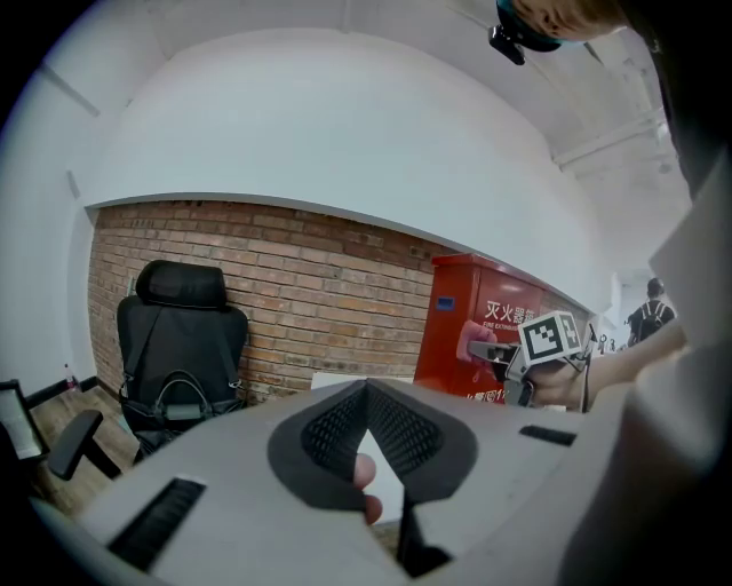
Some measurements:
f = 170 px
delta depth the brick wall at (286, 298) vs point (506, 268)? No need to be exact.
33cm, approximately.
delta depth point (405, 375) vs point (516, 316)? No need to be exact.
44cm, approximately.
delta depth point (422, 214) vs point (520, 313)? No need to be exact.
25cm, approximately.
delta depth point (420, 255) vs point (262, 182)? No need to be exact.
30cm, approximately.
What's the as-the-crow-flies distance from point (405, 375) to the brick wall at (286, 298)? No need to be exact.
About 69cm, straight-line.
